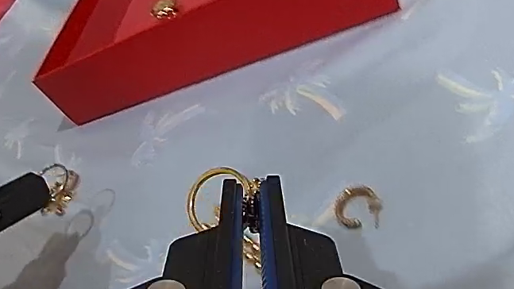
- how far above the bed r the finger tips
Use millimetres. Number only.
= 61
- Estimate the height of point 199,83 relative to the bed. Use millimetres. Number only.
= 0
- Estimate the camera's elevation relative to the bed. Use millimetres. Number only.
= 159
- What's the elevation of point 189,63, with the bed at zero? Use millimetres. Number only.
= 15
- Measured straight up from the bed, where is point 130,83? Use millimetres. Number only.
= 17
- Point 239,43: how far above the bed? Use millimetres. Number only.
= 16
